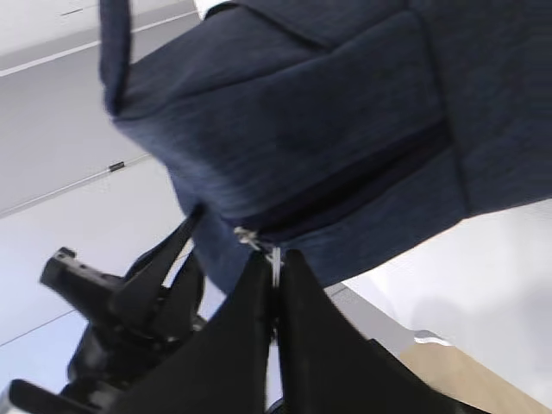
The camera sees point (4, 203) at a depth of 112 cm.
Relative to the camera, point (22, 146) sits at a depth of 115 cm.
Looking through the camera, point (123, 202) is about 126 cm away.
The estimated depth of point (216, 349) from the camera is 7 cm.
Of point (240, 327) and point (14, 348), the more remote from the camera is point (14, 348).
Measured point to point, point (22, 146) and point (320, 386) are 130 cm apart.
